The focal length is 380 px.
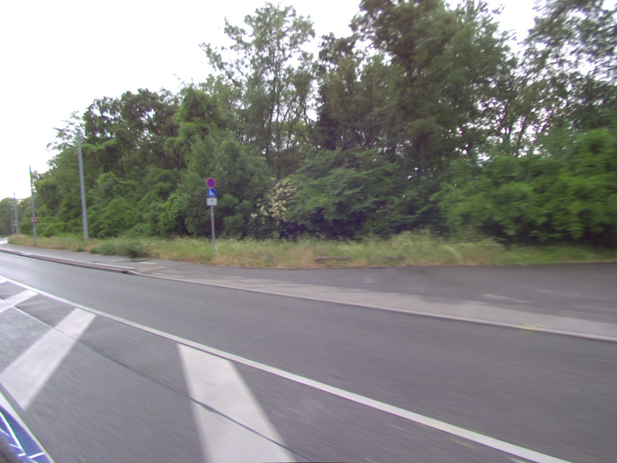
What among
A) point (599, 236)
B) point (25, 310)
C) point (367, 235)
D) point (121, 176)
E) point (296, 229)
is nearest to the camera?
point (25, 310)

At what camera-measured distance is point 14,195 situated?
70970mm

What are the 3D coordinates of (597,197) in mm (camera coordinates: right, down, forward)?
(9460, -1085, 12556)

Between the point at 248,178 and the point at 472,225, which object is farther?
the point at 248,178

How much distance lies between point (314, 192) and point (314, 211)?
203 cm

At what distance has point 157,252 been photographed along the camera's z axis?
19.6 metres

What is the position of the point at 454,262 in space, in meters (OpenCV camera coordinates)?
(5.07, 1.06, 13.36)

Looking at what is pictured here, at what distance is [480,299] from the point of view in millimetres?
7486

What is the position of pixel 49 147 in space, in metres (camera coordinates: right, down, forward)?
(-35.41, -11.14, 52.65)

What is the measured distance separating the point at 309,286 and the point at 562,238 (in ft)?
34.2

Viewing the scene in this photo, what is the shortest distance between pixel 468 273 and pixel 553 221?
212 inches

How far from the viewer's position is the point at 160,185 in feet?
107

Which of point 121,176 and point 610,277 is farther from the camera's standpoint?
point 121,176

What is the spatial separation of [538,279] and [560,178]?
21.5 feet

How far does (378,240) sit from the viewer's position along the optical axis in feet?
59.6

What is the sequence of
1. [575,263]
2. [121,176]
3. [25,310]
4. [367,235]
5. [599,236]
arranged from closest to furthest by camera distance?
[25,310] < [575,263] < [599,236] < [367,235] < [121,176]

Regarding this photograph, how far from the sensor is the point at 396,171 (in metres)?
21.6

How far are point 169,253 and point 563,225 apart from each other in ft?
54.9

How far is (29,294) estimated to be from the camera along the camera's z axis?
10302 millimetres

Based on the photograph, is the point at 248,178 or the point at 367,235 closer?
the point at 367,235

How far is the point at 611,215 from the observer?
42.4 ft

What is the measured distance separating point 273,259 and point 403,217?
7203mm

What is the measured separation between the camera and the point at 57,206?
6027 centimetres
